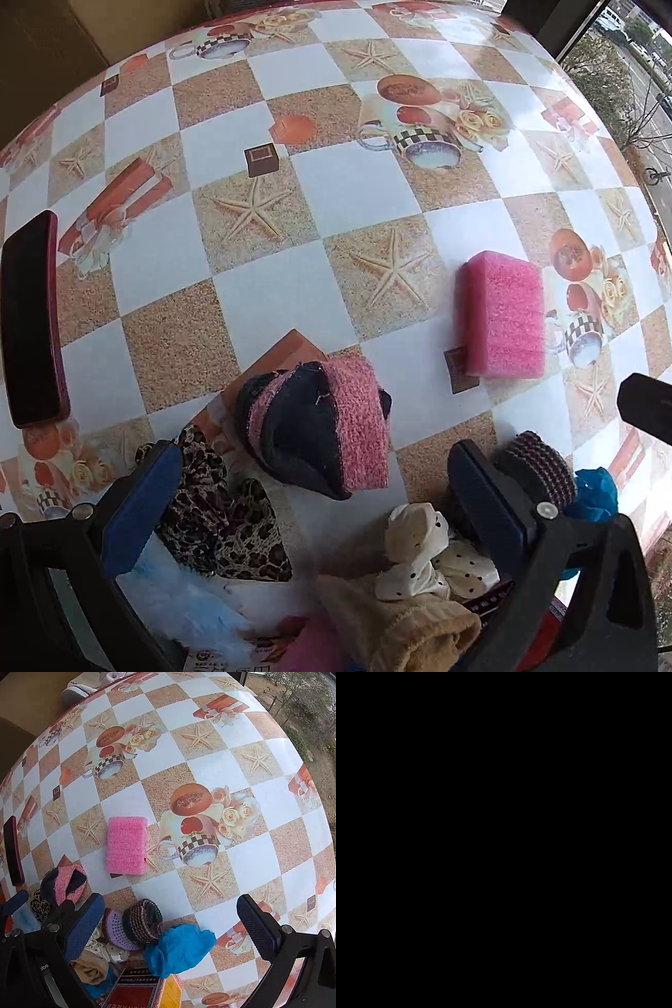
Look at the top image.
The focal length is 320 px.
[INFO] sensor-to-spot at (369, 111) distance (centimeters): 18
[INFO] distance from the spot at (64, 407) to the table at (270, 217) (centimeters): 18
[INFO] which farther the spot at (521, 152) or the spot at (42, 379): spot at (521, 152)
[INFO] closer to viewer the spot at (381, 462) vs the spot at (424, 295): spot at (381, 462)
